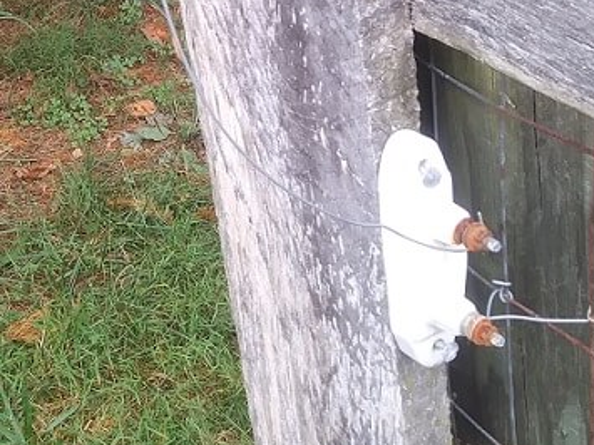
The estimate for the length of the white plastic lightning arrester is eleven centimetres.
